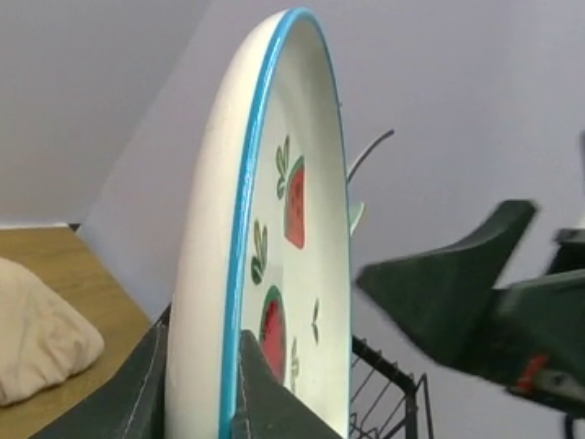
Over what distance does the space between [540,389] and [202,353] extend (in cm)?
24.4

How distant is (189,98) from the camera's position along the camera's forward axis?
974 millimetres

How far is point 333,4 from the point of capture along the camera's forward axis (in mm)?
885

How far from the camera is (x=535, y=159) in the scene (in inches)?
31.32

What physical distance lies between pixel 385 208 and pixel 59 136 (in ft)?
1.527

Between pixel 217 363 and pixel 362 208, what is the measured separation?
776 mm

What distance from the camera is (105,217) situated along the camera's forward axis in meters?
1.042

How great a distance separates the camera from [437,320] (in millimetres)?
326

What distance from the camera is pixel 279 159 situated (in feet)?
0.681

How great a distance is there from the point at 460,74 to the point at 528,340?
0.648 metres

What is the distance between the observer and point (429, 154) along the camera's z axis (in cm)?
84.4

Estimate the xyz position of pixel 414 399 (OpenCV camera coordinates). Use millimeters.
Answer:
(131, 194, 691)

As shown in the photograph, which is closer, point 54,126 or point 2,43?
point 2,43

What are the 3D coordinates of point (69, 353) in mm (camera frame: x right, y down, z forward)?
(-271, 162, 743)

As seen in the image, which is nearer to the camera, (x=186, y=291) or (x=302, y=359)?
(x=186, y=291)

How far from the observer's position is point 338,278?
275 mm

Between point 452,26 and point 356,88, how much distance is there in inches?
5.46

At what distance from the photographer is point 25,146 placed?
0.851m

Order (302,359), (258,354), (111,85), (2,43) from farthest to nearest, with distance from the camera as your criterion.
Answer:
(111,85)
(2,43)
(302,359)
(258,354)

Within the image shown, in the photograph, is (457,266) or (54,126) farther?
(54,126)

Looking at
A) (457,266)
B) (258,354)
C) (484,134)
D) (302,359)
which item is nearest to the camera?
(258,354)

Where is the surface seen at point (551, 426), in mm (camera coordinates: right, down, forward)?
(313, 252, 789)

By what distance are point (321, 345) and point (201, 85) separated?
76.1cm
